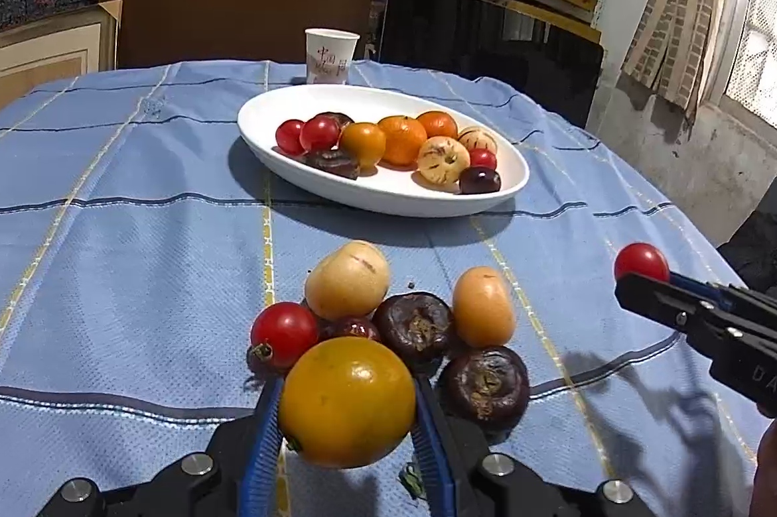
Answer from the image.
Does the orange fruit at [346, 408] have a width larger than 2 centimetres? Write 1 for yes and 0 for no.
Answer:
1
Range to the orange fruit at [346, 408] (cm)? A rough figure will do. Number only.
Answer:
10
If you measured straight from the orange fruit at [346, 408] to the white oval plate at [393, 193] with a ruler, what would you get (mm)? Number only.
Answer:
170
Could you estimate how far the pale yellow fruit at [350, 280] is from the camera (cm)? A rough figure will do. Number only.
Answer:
18
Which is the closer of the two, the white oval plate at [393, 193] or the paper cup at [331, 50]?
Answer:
white oval plate
